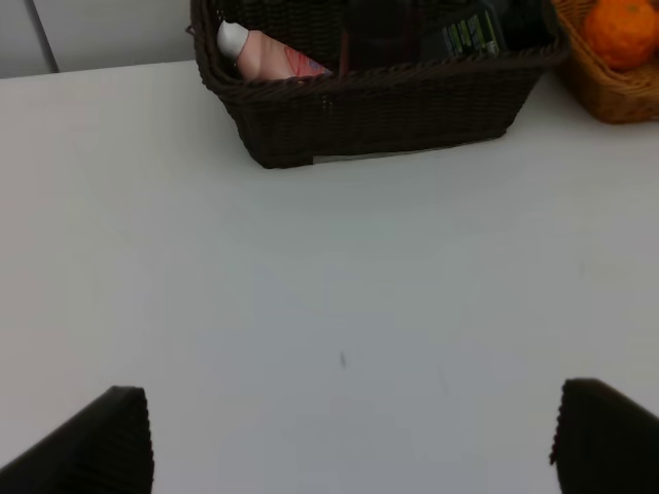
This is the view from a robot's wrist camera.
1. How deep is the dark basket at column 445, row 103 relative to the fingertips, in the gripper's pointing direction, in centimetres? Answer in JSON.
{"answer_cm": 41.2}
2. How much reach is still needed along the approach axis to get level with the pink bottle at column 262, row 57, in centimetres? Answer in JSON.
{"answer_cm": 44.2}
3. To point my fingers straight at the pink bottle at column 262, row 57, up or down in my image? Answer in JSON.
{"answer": "up"}
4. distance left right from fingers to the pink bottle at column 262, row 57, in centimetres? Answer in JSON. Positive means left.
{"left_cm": 6.2}
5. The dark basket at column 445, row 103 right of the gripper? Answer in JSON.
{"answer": true}
